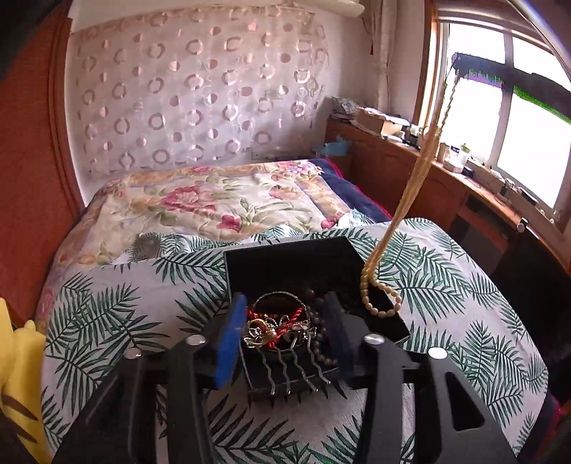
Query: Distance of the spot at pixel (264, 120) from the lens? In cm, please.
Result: Maybe 173.5 cm.
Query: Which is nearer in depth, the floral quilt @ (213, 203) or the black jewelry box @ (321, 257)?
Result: The black jewelry box, I think.
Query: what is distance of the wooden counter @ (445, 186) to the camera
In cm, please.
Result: The wooden counter @ (445, 186) sits about 101.6 cm away.
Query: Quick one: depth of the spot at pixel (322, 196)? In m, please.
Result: Approximately 1.035 m.
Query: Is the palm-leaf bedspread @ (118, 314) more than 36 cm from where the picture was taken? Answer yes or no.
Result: No.
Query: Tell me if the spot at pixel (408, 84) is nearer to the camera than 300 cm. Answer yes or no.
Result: Yes.
